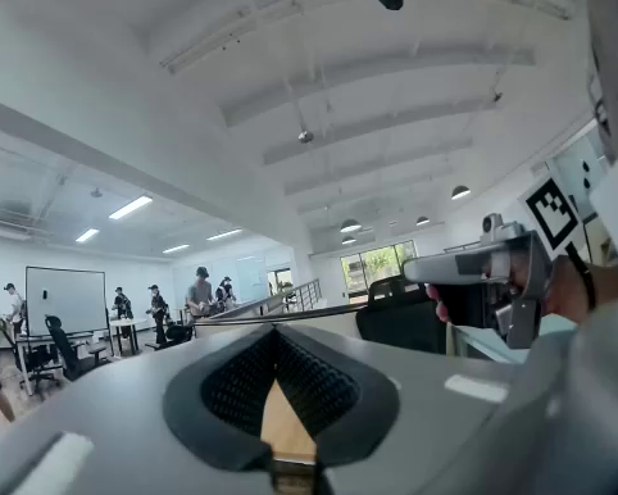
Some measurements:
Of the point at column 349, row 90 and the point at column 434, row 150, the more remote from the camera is the point at column 434, row 150.
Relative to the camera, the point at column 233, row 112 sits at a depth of 2.28 m.
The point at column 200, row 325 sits 1.41 m from the camera.
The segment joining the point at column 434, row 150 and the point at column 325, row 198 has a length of 3.46 m.
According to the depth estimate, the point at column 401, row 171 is 5.38 m from the camera.
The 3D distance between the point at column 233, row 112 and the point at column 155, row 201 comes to 3.23 m.
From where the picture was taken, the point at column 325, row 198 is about 6.13 m away.
